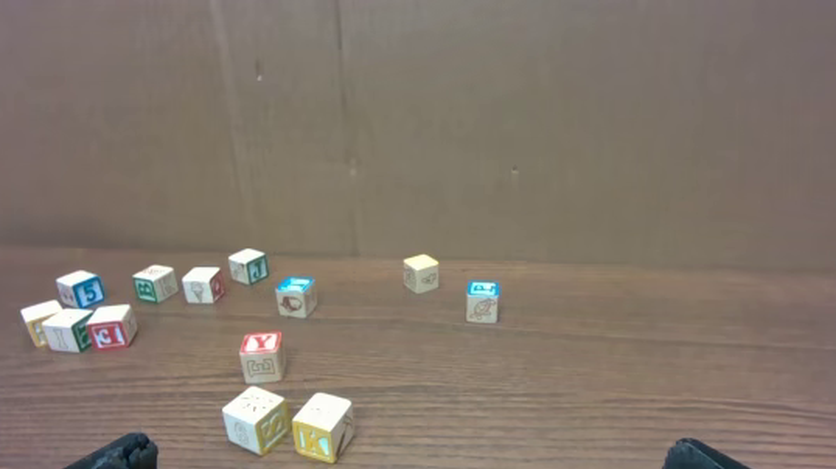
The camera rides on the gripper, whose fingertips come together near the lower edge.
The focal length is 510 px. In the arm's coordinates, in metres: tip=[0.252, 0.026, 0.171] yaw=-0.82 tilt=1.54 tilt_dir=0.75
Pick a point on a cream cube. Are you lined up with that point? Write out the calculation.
Cream cube: pixel (257, 412)
Where the gripper would land, going straight down: below the image
Gap right in the image ≈ -0.116 m
Gap up in the image ≈ 0.190 m
Image right, in the arm's axes = (cos(yaw), sin(yaw)) = (cos(-0.82), sin(-0.82)) = (0.682, -0.731)
Image up, in the arm's axes = (-sin(yaw), cos(yaw)) = (0.731, 0.682)
Move = gap right · image right + gap up · image up = -0.116 · (0.682, -0.731) + 0.190 · (0.731, 0.682) = (0.060, 0.214) m
Goal = tip + move = (0.252, 0.026) + (0.060, 0.214) = (0.312, 0.240) m
Distance to move = √(0.060² + 0.214²) = 0.222 m
Lined up (within 0.02 m)? 0.222 ≥ 0.02, so no
